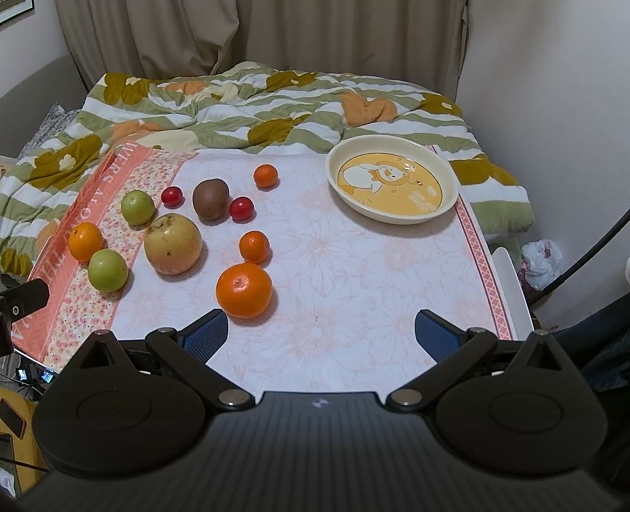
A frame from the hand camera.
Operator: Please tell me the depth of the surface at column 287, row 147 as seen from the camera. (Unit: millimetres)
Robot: 757 millimetres or so.
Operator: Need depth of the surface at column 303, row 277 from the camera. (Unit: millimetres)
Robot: Roughly 336 millimetres.
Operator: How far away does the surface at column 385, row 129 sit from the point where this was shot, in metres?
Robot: Roughly 0.920 metres.
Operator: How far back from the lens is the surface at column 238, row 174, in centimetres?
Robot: The depth is 45.5 centimetres.
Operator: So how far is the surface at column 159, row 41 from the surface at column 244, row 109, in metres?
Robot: Straight line: 0.742 metres.
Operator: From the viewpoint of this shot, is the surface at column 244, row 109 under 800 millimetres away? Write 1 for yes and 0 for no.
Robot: 0
